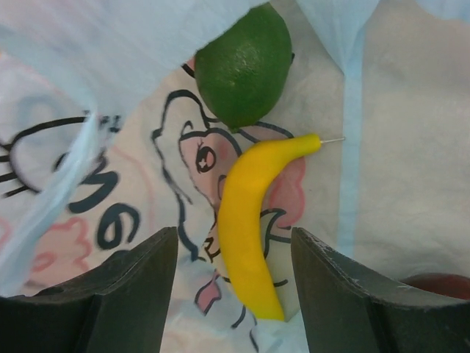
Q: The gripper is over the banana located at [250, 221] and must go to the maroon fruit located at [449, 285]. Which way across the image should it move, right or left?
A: right
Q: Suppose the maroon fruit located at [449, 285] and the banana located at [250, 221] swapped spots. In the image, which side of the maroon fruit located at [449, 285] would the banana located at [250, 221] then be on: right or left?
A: right
